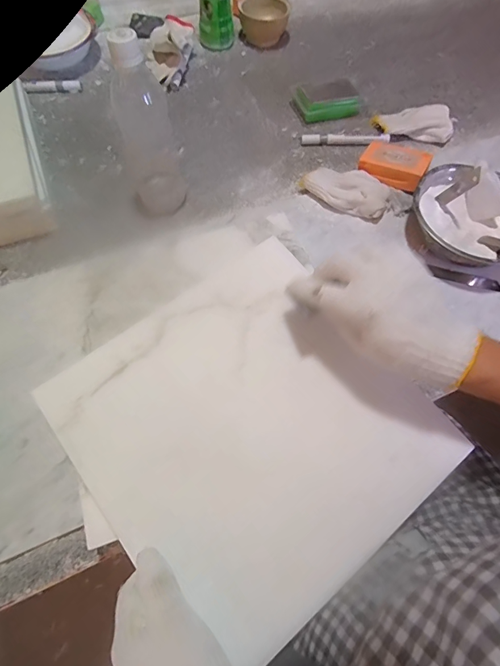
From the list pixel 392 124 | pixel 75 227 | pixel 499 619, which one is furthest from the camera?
pixel 392 124

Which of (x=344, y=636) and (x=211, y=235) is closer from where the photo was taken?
(x=344, y=636)

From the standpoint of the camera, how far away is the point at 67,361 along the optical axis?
0.389 m

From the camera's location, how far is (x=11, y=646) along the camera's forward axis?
894 mm

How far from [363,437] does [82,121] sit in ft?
2.126

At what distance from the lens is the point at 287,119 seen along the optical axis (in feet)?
2.073

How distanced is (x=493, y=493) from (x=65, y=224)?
622mm

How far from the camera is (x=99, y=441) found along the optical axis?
1.114 feet

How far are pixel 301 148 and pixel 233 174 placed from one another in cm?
12.4

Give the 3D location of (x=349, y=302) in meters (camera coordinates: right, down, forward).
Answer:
(0.082, -0.025, 0.307)

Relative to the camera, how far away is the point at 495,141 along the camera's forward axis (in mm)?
601

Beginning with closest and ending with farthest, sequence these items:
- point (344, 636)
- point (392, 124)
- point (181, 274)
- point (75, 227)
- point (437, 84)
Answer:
point (344, 636) → point (181, 274) → point (75, 227) → point (392, 124) → point (437, 84)

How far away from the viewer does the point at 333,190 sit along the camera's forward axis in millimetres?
515

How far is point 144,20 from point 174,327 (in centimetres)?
71.9

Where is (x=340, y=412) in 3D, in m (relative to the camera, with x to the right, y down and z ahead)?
(0.091, 0.079, 0.374)

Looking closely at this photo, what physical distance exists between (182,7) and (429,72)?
51.0 cm

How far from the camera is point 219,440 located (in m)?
0.368

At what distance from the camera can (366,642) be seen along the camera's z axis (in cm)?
20.4

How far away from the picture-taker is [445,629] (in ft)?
0.569

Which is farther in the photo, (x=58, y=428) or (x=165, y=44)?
(x=165, y=44)

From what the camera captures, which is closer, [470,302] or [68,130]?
[470,302]

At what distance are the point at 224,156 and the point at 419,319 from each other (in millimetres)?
437

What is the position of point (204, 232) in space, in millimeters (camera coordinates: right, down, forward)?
(-59, -132, 489)
